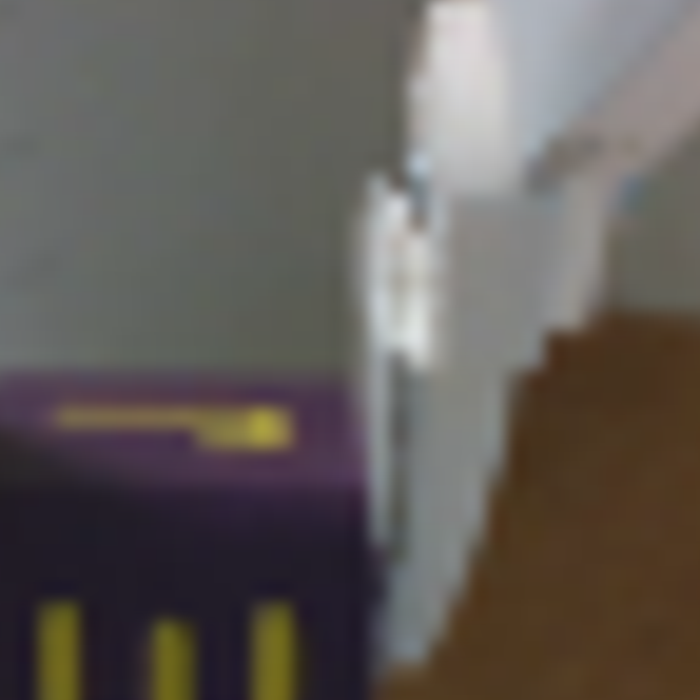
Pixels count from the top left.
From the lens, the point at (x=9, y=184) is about 36.0 cm away.
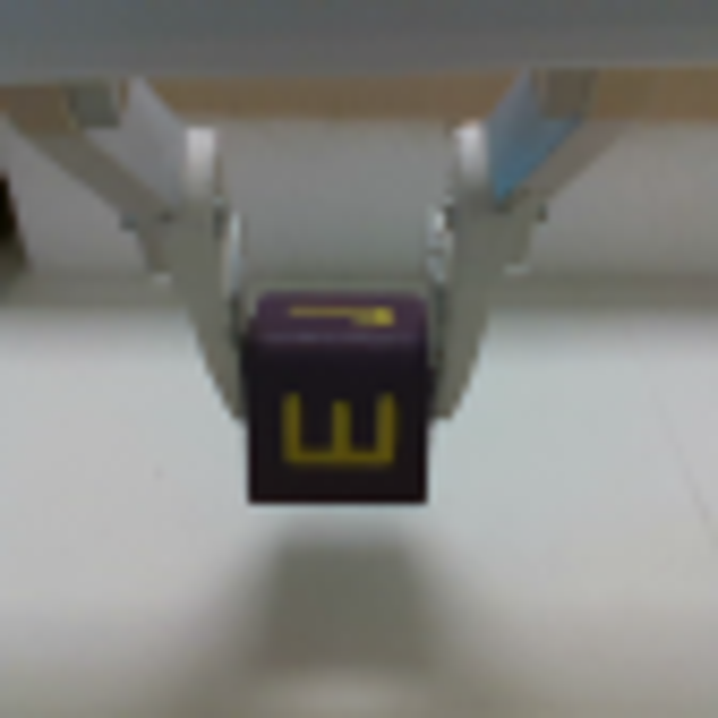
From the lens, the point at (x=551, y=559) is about 21.5 cm away.
